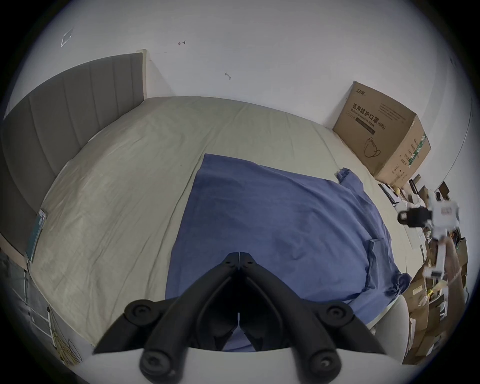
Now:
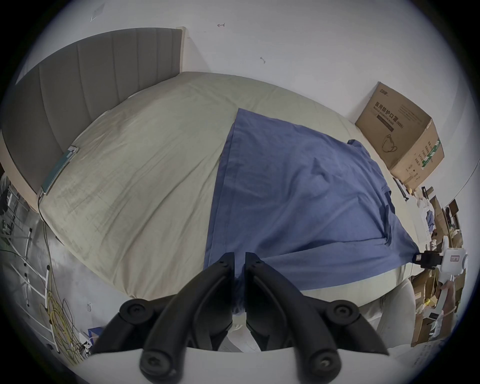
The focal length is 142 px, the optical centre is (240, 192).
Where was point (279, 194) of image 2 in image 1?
hidden
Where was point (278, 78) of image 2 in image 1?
[246, 94]
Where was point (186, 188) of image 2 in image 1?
[136, 277]
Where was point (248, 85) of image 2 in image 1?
[212, 108]
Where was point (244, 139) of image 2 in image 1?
[193, 200]
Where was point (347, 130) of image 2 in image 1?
[325, 142]
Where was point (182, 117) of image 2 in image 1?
[130, 173]
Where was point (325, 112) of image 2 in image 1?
[299, 126]
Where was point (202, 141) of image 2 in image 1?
[148, 211]
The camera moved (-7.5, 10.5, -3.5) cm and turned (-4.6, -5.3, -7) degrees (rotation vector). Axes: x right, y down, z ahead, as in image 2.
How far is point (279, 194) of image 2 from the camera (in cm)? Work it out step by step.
Same point in image 1: hidden, so can't triangulate
Depth by eye ≈ 24.1 cm
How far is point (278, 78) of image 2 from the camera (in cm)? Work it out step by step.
Same point in image 1: (246, 94)
Lens distortion: too large to triangulate
Depth by eye ≈ 77.3 cm
